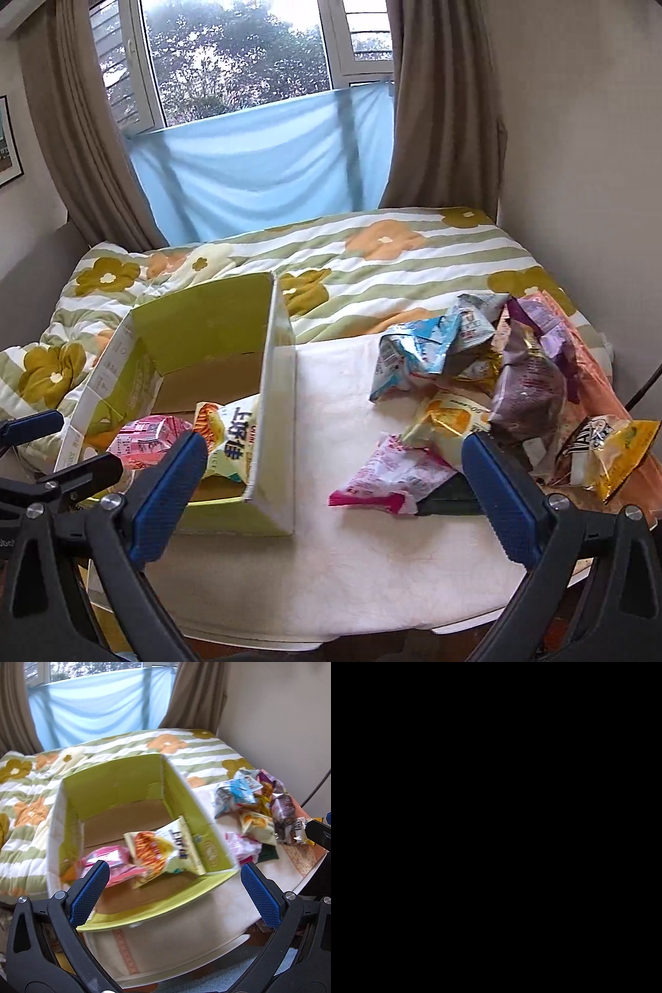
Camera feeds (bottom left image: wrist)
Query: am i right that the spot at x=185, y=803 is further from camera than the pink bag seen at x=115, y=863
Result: Yes
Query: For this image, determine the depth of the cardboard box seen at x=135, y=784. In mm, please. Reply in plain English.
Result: The depth of the cardboard box seen at x=135, y=784 is 366 mm.
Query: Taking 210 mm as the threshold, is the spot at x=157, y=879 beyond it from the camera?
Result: Yes
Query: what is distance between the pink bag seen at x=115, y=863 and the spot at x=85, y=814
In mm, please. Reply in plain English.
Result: The spot at x=85, y=814 lies at a distance from the pink bag seen at x=115, y=863 of about 187 mm.
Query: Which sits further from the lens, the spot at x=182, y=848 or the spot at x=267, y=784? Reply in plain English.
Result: Between the spot at x=267, y=784 and the spot at x=182, y=848, the one lying at greater depth is the spot at x=267, y=784.
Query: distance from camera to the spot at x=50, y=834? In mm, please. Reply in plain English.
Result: The distance from the camera to the spot at x=50, y=834 comes out to 204 mm.
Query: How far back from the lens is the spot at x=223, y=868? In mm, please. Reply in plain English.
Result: The z-distance from the camera to the spot at x=223, y=868 is 215 mm.
